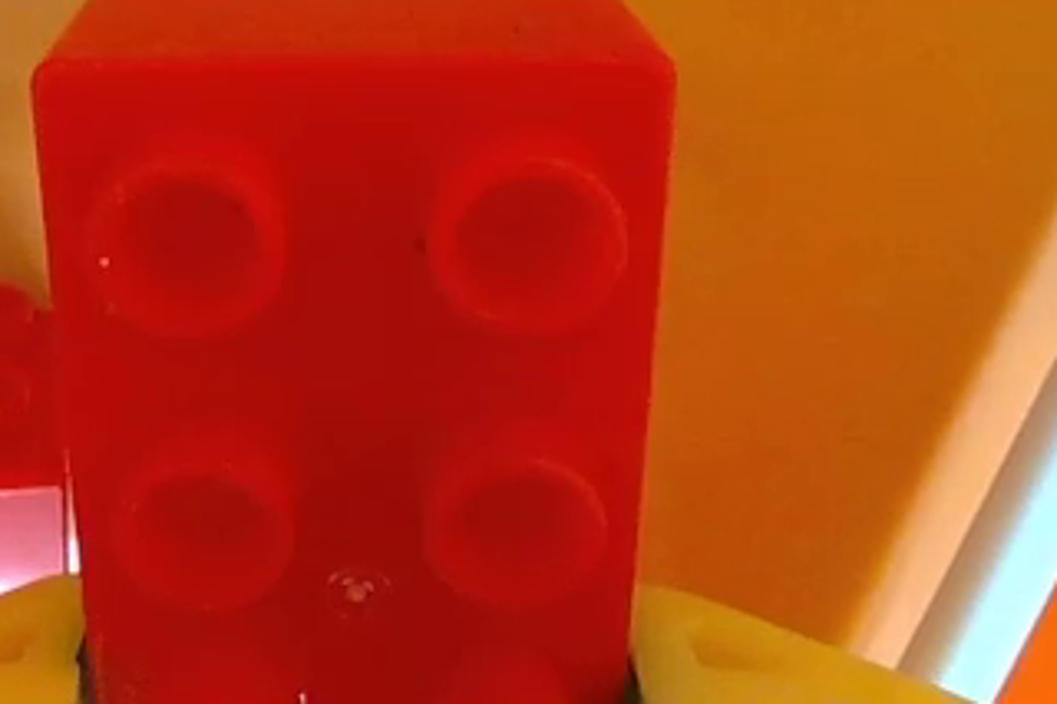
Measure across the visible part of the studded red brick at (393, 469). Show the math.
True size ≈ 3.0 cm
Edge pixels: (71, 469), (642, 469)
Apparent size = 642 - 71 = 571 px
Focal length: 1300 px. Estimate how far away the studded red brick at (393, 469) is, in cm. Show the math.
Depth = focal length · true size / apparent size = 1300 · 3.0 / 571 = 6.8 cm
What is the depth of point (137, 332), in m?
0.066
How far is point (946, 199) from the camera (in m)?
0.087
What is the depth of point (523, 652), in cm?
7.3
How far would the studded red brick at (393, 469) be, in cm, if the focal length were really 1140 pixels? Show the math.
Depth = focal length · true size / apparent size = 1140 · 3.0 / 571 = 6.0 cm
